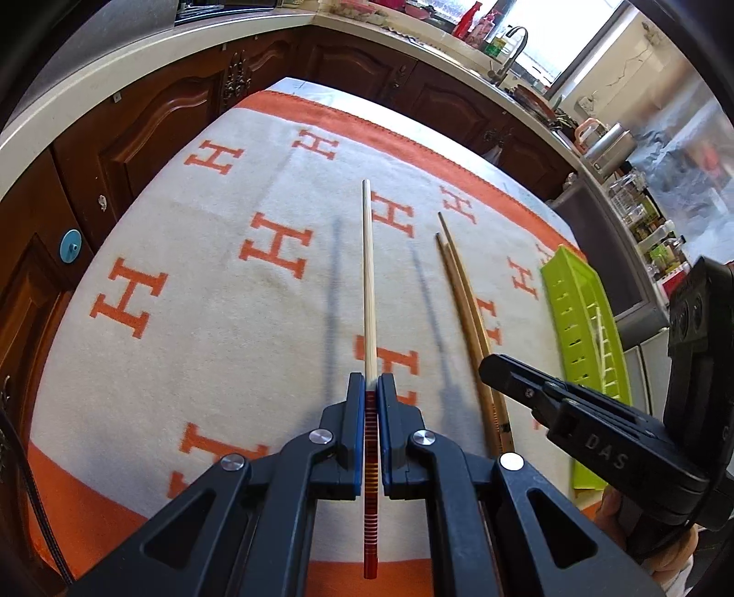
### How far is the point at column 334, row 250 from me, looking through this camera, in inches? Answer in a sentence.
The distance from the camera to the point at column 334, row 250 is 7.9 in.

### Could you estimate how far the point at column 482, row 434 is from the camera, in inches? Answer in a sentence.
The point at column 482, row 434 sits 7.1 in from the camera.

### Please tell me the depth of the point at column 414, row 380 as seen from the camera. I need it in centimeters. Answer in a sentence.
The distance from the camera to the point at column 414, row 380 is 17.8 cm.

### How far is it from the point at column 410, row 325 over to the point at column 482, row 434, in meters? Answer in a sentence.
The distance separating the point at column 410, row 325 and the point at column 482, row 434 is roughly 0.098 m.

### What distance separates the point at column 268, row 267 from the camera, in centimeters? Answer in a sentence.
The depth of the point at column 268, row 267 is 17.4 cm.

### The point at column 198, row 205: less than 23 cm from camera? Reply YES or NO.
YES.

